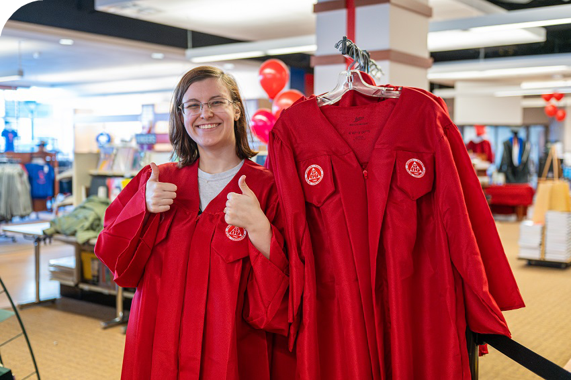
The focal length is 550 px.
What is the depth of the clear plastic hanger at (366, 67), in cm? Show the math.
Edge pixels: (316, 97), (399, 97)
Real size ≈ 29.3 cm
Size in the image = 399 - 316 = 83 px
Depth = focal length * real size / size in the image = 550 * 29.3 / 83 = 194.2 cm
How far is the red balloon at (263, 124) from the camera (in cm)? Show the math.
Edge pixels: (270, 110), (259, 140)
Real size ≈ 33.7 cm
Size in the image = sqrt((270 - 259)^2 + (140 - 110)^2) = 32 px
Depth = focal length * real size / size in the image = 550 * 33.7 / 32 = 579.2 cm
